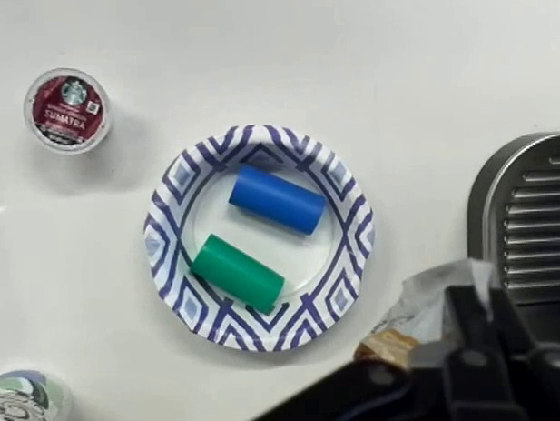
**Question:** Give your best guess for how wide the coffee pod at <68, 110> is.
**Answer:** 0.048 meters or so.

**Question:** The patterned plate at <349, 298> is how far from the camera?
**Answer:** Looks like 0.456 meters.

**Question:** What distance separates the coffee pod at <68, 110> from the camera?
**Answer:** Approximately 0.399 meters.

